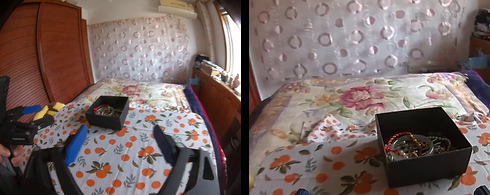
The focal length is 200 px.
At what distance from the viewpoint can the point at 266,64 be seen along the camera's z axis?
202.1 centimetres

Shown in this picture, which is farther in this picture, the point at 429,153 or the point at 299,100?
the point at 299,100

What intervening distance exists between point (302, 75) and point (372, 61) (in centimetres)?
76.6

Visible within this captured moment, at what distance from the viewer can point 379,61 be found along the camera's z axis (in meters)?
2.15

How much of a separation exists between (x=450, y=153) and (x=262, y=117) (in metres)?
1.00

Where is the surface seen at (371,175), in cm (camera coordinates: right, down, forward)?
(0.2, 12.2, 29.9)

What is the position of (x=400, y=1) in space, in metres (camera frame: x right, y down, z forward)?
(0.290, -1.010, 1.887)

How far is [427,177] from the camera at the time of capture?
10.50 inches

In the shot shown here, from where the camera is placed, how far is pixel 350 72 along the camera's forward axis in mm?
2173

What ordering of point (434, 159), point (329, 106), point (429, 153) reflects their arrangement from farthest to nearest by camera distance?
point (329, 106)
point (429, 153)
point (434, 159)

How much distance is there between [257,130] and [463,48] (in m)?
2.17

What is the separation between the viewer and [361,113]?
1036mm

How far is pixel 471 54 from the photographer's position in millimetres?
2094

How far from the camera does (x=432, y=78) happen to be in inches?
54.27

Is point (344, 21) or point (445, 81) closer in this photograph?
point (445, 81)

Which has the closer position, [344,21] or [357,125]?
[357,125]

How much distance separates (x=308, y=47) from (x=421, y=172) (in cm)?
200.4

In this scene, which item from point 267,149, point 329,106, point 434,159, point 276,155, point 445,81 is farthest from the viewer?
point 445,81

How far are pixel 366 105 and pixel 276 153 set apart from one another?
75.6 cm

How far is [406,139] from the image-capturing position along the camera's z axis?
0.33 metres

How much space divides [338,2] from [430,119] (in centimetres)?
185.6

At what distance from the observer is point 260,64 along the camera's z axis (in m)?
2.01

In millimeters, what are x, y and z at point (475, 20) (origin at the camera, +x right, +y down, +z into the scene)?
(1170, -950, 1981)
